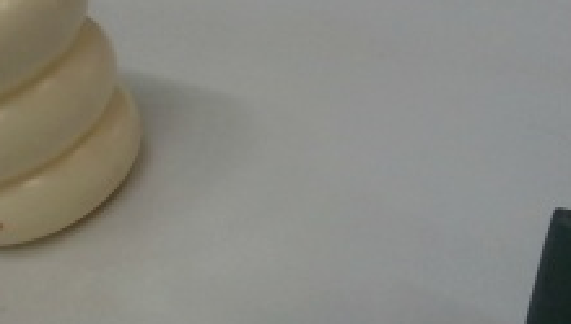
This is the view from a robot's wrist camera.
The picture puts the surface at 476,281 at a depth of 18.2 centimeters.
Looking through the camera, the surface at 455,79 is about 26.2 centimeters away.
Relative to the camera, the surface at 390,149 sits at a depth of 23.5 centimeters.
